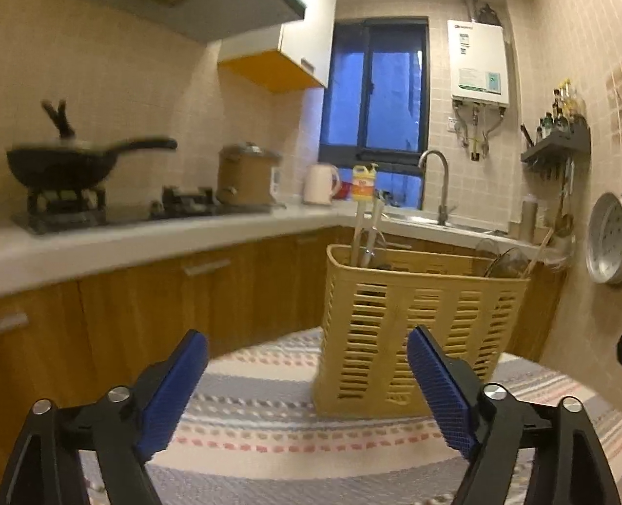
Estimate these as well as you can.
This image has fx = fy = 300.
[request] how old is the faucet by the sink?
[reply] i can't tell the faucet's age from a photo.
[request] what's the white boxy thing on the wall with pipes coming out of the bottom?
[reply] it looks like a wall-mounted water heater.
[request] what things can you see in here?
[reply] there's a pan on a stove, a plastic basket with utensils, a striped cloth, wooden cabinets, a faucet, a window, a wall-mounted water heater and a shelf of bottles.
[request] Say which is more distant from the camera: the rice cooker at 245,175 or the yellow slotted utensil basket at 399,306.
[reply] rice cooker
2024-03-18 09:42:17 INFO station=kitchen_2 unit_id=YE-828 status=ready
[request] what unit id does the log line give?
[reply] the unit id in the log is YE-828.
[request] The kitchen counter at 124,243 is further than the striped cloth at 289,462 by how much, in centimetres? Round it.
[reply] 23
